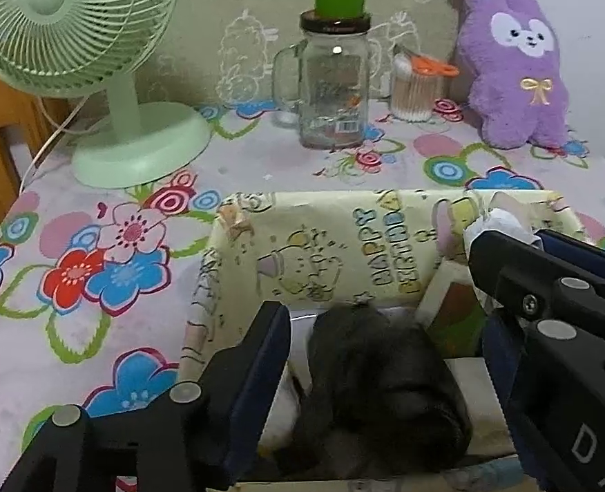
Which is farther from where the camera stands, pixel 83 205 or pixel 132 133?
pixel 132 133

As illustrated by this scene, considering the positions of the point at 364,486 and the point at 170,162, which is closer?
the point at 364,486

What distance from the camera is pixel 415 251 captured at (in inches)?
9.20

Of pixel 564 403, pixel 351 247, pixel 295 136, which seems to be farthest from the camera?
pixel 295 136

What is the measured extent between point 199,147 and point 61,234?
0.592ft

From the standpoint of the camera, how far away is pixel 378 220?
223 millimetres

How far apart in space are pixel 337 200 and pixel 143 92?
1.440 feet

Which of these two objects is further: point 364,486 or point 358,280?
point 358,280

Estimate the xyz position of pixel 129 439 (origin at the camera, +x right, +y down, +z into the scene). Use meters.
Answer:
(-0.035, 0.038, 0.073)

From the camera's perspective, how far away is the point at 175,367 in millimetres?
259

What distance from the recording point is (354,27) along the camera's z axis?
1.190 ft

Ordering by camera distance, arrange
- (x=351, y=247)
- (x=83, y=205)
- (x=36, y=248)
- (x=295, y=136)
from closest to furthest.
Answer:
1. (x=351, y=247)
2. (x=36, y=248)
3. (x=83, y=205)
4. (x=295, y=136)

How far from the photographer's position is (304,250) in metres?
0.233

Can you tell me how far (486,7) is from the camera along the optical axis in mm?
421

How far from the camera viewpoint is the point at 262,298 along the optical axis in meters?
0.251

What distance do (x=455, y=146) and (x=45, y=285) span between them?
0.440m

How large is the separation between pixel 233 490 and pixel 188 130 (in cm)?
41.4

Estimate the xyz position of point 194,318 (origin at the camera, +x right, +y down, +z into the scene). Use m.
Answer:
(-0.044, 0.029, 0.166)

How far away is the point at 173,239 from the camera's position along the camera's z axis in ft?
1.150

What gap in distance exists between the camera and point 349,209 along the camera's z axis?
219mm

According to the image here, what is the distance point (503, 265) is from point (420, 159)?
34.1 centimetres

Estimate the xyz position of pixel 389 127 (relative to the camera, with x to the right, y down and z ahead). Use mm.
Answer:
(102, -141, 485)

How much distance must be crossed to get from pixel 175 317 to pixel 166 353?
30mm
